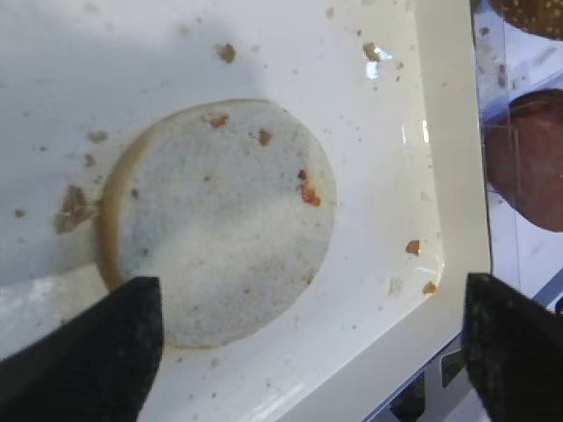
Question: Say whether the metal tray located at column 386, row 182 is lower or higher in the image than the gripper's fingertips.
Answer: higher

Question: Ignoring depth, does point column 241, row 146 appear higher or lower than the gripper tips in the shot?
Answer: higher

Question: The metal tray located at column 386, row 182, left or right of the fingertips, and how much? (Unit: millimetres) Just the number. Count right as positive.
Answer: 37

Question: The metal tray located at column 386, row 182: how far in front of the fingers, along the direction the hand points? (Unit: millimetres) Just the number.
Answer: 114

